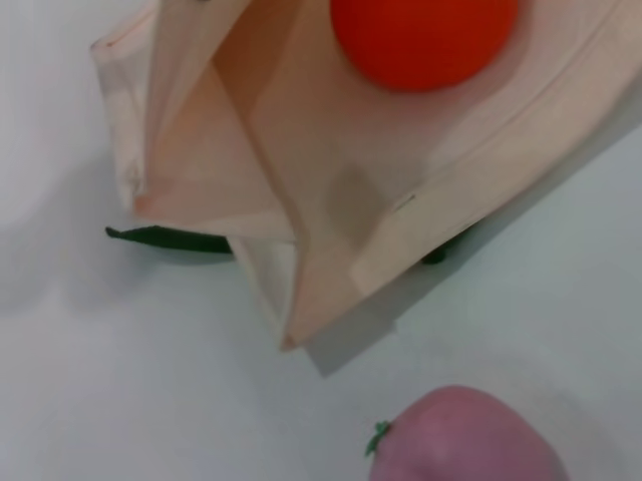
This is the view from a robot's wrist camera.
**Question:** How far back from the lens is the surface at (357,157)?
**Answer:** Close to 29.5 cm.

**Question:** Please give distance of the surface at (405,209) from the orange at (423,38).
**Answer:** Approximately 7.5 cm.

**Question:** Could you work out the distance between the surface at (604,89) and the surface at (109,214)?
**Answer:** It's about 27.2 cm.

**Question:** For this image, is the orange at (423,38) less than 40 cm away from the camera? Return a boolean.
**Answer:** True

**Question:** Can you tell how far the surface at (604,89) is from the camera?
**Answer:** The surface at (604,89) sits about 25.9 cm away.

